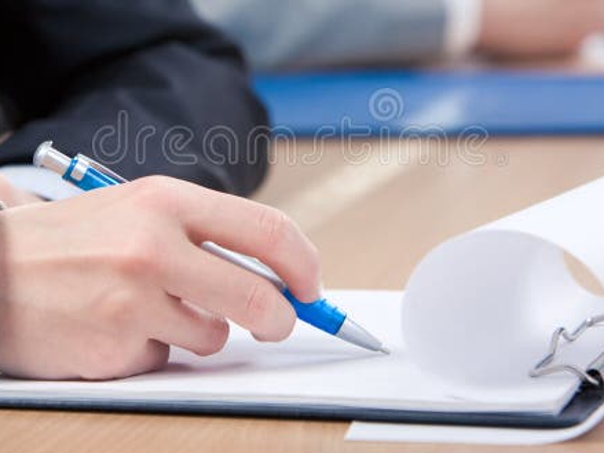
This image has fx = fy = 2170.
Q: What's the biggest dimension of the blue pen at (x=303, y=311)? Use inches.
A: 5.6 inches
Q: How far is it from the blue pen at (x=303, y=311) over to the curled paper page at (x=540, y=295)? Use inches.
A: 3.3 inches
